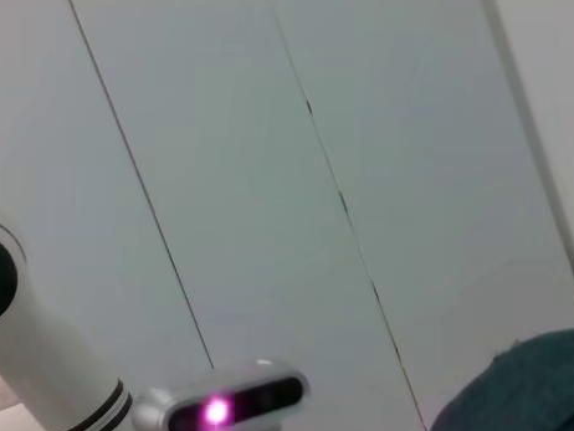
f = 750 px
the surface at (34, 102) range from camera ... 1.34 m.
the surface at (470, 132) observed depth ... 1.24 m.
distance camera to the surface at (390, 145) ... 1.26 m.
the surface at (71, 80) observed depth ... 1.33 m.
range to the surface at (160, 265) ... 1.34 m.
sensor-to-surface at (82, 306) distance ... 1.37 m.
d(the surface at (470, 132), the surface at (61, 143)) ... 0.71 m.
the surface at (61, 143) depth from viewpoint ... 1.34 m.
